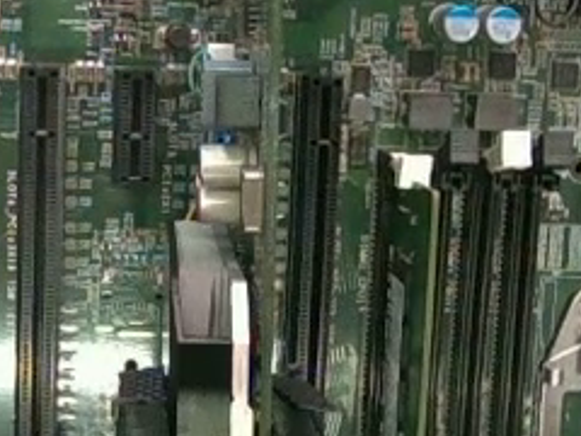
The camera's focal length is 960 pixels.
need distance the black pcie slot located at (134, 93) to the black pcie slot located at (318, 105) 1.6 in
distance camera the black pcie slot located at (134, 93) 8.4 in
